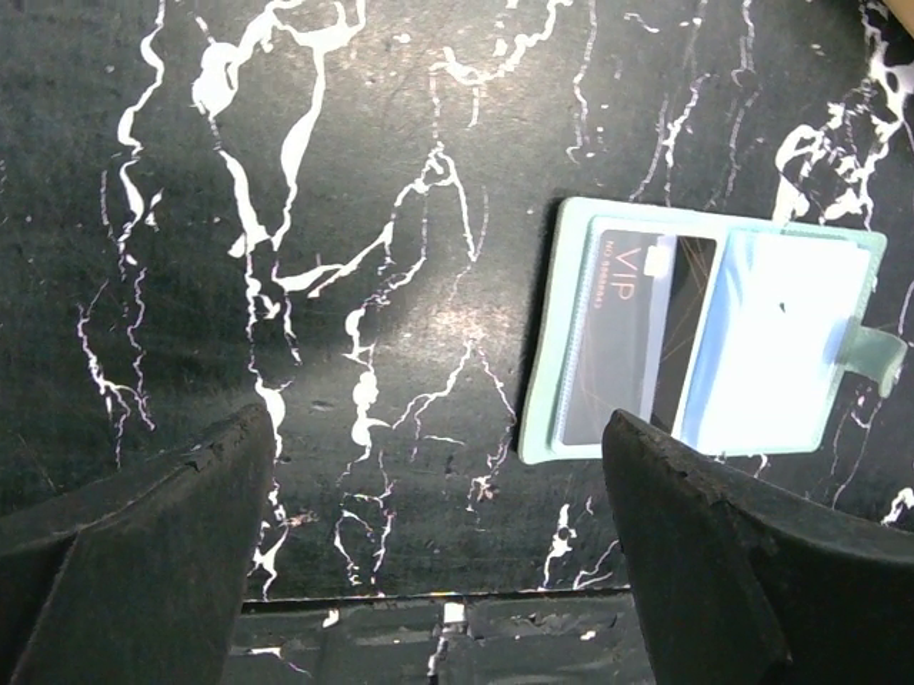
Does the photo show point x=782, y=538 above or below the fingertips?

Below

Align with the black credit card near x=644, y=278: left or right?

Right

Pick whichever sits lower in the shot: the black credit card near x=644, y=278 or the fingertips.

The fingertips

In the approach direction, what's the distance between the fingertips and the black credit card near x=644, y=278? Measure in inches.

3.4 in

